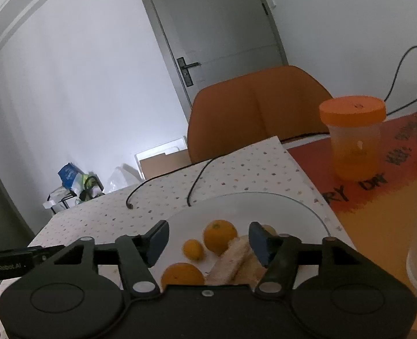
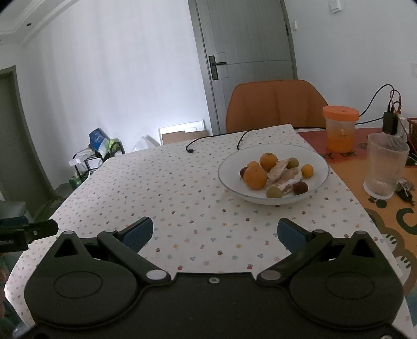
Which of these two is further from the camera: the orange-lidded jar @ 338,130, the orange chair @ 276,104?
the orange chair
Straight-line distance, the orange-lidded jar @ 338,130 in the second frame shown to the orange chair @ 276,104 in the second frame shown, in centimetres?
around 46 cm
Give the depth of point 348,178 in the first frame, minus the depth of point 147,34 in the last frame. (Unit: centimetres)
-118 cm
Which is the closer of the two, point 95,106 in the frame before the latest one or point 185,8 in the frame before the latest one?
point 185,8 in the frame before the latest one
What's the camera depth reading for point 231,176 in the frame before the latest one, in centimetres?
around 40 cm
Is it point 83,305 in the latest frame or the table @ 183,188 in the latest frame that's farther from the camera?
the table @ 183,188 in the latest frame
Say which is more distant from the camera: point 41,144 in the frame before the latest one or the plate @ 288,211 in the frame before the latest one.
point 41,144 in the frame before the latest one
